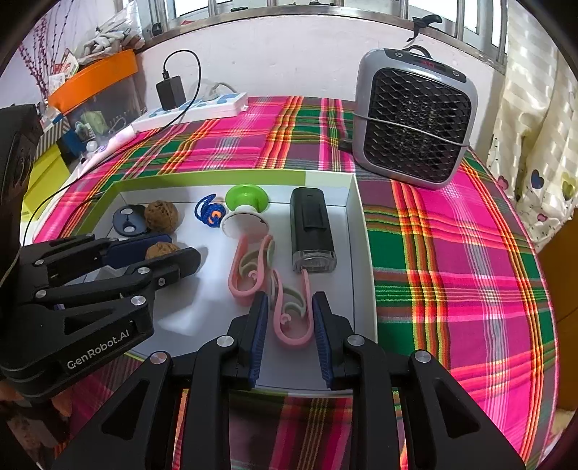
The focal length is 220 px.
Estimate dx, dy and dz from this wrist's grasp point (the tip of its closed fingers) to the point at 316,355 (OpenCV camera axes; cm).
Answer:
(1.6, 2.9, -1.3)

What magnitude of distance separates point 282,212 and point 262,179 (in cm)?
3.1

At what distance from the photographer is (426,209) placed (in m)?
0.18

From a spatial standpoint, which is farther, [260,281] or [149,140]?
[149,140]

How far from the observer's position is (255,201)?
16.1 cm

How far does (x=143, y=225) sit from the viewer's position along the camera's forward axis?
0.538 ft

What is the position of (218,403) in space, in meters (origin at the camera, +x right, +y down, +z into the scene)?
(-0.020, 0.046, 0.049)

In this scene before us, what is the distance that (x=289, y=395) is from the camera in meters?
0.08

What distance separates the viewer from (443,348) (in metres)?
0.11

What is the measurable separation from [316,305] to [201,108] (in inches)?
14.96

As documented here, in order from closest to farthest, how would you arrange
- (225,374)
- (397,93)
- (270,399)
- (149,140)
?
(225,374) → (270,399) → (397,93) → (149,140)

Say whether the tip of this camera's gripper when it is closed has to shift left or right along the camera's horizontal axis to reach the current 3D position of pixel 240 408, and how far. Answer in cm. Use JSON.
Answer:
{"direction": "left", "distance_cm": 2.7}

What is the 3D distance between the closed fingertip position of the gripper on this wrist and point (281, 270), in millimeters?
28

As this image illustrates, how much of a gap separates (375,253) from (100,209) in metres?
0.26

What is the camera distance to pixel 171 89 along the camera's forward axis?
1.001ft

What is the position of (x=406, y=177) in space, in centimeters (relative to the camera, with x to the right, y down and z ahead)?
(11.8, -6.4, 19.2)

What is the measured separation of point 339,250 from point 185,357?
0.12m

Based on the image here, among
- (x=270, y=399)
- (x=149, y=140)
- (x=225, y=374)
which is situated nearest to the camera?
(x=225, y=374)

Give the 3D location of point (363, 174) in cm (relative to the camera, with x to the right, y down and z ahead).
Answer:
(7.8, -6.9, 21.1)

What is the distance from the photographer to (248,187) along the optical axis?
15.8cm

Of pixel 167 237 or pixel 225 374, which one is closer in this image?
pixel 225 374

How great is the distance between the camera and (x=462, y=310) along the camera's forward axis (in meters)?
0.12

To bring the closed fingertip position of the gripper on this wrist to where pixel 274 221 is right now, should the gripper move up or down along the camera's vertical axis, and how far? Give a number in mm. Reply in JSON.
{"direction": "up", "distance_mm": 53}

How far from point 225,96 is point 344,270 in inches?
15.20

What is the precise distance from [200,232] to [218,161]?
0.356 feet

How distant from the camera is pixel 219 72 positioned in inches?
15.52

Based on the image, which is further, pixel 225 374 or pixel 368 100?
pixel 368 100
